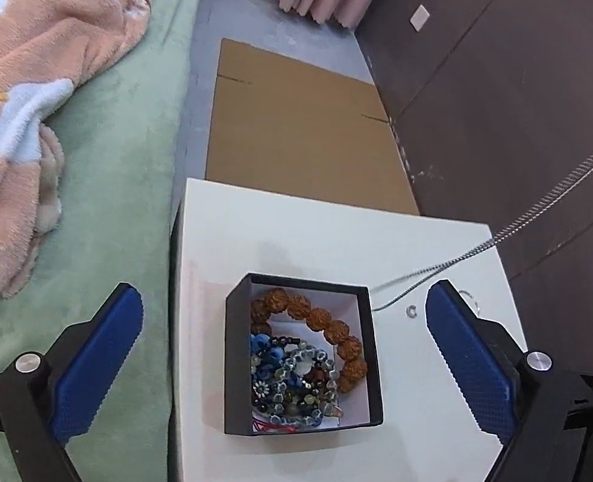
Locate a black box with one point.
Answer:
(304, 355)

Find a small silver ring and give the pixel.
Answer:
(412, 313)

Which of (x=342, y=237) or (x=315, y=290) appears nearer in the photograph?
(x=315, y=290)

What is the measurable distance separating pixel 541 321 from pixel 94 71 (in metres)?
0.980

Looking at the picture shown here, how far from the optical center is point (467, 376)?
8.7cm

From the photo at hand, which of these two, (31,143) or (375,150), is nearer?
(31,143)

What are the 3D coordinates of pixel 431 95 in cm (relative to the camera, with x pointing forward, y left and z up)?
(115.5, -47.5, 48.9)

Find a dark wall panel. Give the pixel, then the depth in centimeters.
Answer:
[554,38], 69.1 centimeters

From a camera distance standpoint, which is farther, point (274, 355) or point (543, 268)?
point (543, 268)

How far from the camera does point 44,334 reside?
229 millimetres

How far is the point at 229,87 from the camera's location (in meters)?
1.105

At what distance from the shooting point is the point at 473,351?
85 mm

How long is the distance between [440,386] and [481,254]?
0.216 m

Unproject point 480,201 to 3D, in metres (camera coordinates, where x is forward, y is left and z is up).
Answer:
(0.950, -0.520, 0.097)

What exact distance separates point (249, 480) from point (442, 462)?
20.0cm

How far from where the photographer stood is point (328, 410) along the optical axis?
0.895 feet

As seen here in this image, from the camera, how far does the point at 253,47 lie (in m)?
1.267

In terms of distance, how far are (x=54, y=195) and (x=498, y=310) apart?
53.1 cm

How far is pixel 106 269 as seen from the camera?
0.278 metres

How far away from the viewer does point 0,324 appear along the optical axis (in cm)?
21.3

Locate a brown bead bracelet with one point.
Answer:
(331, 328)
